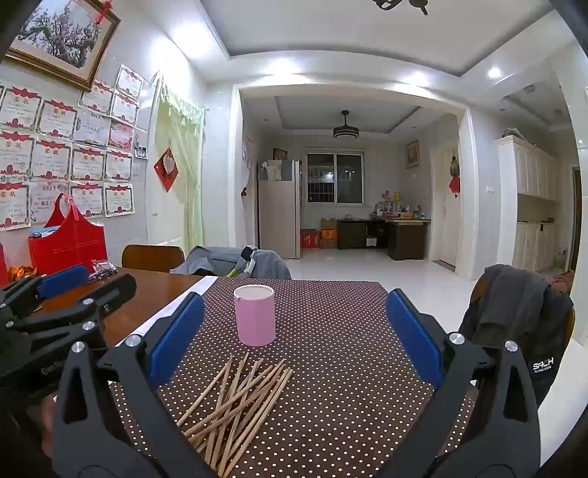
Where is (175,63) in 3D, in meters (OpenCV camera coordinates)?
(-1.078, -1.476, 1.442)

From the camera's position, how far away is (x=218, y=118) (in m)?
2.282

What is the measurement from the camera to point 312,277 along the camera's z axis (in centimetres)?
290.3

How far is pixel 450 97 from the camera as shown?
210.6cm

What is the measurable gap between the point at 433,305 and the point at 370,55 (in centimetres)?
257.9

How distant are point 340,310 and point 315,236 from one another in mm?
4254

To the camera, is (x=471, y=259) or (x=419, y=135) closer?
(x=471, y=259)

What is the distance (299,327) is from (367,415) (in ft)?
0.931

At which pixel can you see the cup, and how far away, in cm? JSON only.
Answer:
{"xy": [254, 315], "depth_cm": 39.6}

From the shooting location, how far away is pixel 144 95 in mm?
1167

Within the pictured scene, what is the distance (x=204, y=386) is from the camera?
0.273 m

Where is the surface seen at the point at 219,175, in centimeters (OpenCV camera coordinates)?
(-81.6, -55.8, 235.1)

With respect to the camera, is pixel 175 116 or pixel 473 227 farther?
pixel 473 227

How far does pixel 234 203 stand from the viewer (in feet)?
7.860

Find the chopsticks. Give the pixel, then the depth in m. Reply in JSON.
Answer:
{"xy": [239, 408], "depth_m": 0.222}

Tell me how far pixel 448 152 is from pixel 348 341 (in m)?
3.853

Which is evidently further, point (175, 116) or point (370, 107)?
point (370, 107)

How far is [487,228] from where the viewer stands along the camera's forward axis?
2.214m

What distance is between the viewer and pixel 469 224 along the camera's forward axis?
236.2cm
